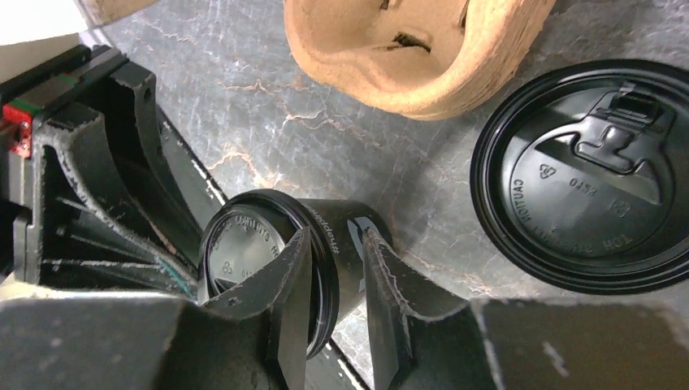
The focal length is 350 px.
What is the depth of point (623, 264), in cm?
13.8
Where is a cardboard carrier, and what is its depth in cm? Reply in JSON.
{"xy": [414, 49], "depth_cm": 16.8}
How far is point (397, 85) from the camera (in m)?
0.141
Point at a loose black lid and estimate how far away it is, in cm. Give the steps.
Location: (585, 175)
Edge pixels: (579, 64), (579, 292)
Apparent size = 292 - 64 = 228 px
Physical size: about 9.3 cm
Distance = focal length * physical size / apparent size = 350 * 9.3 / 228 = 14.3 cm
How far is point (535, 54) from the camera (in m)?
0.176
